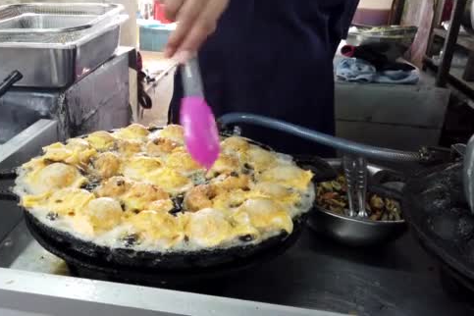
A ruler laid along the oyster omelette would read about 364 mm.
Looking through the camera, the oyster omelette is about 788 mm away.
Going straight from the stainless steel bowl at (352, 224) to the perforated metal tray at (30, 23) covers 815 mm.
